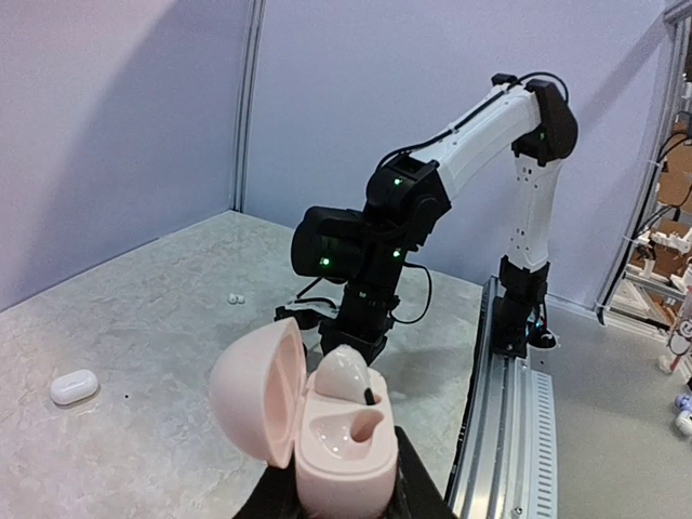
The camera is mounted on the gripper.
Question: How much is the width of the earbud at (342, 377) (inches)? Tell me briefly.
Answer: The earbud at (342, 377) has a width of 0.5 inches.

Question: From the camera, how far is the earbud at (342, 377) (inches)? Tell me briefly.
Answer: The camera is separated from the earbud at (342, 377) by 3.3 inches.

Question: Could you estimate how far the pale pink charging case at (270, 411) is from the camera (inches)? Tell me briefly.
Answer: In camera coordinates, the pale pink charging case at (270, 411) has a depth of 2.7 inches.

